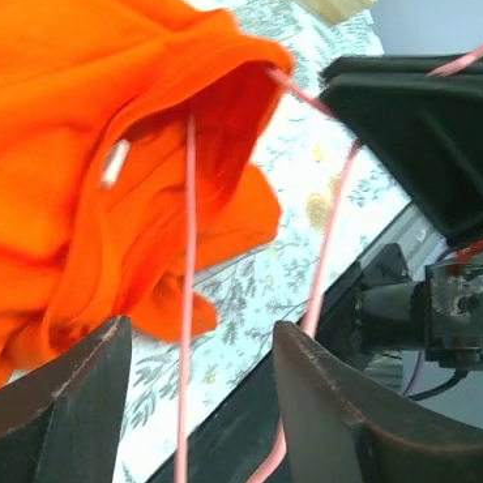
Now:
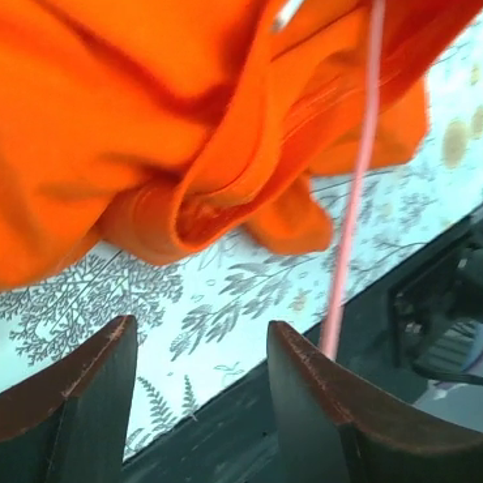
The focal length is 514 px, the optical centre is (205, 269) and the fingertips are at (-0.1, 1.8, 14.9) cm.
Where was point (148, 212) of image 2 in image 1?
[32, 343]
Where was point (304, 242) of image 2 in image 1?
[199, 326]
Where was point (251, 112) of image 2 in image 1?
[90, 255]
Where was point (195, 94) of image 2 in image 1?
[48, 254]
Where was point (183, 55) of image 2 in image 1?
[34, 230]
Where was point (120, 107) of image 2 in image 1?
out of view
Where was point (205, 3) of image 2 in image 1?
[42, 191]
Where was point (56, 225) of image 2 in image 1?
out of view
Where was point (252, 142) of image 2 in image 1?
[95, 275]
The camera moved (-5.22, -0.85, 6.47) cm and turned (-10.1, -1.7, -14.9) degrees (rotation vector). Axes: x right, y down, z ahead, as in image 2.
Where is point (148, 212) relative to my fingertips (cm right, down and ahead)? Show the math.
Match in image 1: (32, 343)
Lens distortion: small
With the camera's turn undone = (32, 343) rotated by (10.1, 1.7, 14.9) degrees = (48, 208)
Shift in x = 48 - 148 = -100 px
Pixels from centre = 48 - 205 = -157 px
Depth = (focal length × move right - pixels from centre × move ahead) / shift = (514 × (-5.22) - (-157) × 6.47) / (-100) = (-2683.08 - (-1015.79)) / (-100) = -1667.29 / (-100) = 16.7 cm
Right of the camera = (x - centre x) × depth / focal length = (148 - 205) × 16.7 / 514 = -1.9 cm
Down from the camera = (y - centre y) × depth / focal length = (212 - 269) × 16.7 / 514 = -1.9 cm
From the fingertips = (right, down, depth) - fingertips = (-1.9, -1.9, 16.7) - (-0.1, 1.8, 14.9) = (-1.8, -3.7, 1.8) cm
Between the fingers? no
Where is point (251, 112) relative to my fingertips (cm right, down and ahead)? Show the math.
Match in image 1: (90, 255)
Lens distortion: small
With the camera's turn undone = (90, 255) rotated by (10.1, 1.7, 14.9) degrees = (123, 136)
Shift in x = 123 - 251 = -128 px
Pixels from centre = 123 - 205 = -82 px
Depth = (focal length × move right - pixels from centre × move ahead) / shift = (514 × (-5.22) - (-82) × 6.47) / (-128) = (-2683.08 - (-530.54)) / (-128) = -2152.54 / (-128) = 16.8 cm
Right of the camera = (x - centre x) × depth / focal length = (251 - 205) × 16.8 / 514 = 1.5 cm
Down from the camera = (y - centre y) × depth / focal length = (112 - 269) × 16.8 / 514 = -5.1 cm
From the fingertips = (right, down, depth) - fingertips = (1.5, -5.1, 16.8) - (-0.1, 1.8, 14.9) = (1.6, -6.9, 1.9) cm
Between the fingers? no
